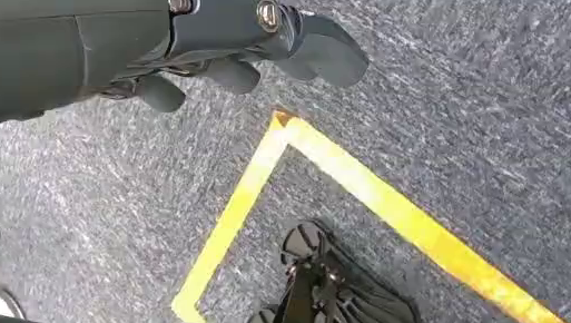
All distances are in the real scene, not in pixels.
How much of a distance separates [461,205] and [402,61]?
0.612ft

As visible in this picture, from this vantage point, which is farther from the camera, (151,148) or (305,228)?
(151,148)

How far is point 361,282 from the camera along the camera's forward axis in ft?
2.106

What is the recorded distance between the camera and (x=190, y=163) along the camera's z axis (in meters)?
0.849

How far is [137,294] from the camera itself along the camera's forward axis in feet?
3.206

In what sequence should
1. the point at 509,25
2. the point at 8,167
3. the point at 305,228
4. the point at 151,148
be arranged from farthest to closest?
the point at 8,167
the point at 151,148
the point at 305,228
the point at 509,25

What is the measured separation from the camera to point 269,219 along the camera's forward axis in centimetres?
75.1

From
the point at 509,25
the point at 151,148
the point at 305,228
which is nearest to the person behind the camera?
the point at 509,25

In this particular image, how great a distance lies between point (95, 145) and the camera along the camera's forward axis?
102.8 centimetres

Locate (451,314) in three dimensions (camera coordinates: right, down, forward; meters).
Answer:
(0.200, 0.187, 0.592)

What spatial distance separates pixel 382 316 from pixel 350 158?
21.2 centimetres

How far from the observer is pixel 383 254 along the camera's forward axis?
2.096 feet

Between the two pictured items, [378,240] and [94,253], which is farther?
[94,253]

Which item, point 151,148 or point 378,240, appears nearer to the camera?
point 378,240

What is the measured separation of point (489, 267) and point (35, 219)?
112.9 centimetres

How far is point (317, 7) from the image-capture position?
26.56 inches

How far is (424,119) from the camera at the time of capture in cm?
59.8

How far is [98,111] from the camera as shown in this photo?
100.9 centimetres

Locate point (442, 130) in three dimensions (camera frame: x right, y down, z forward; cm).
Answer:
(18.1, -3.5, 58.6)

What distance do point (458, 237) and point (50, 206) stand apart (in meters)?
1.002

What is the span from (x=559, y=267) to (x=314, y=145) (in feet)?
1.075

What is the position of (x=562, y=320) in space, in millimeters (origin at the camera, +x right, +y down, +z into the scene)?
(292, 169, 526)

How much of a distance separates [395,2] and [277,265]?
40.8 cm
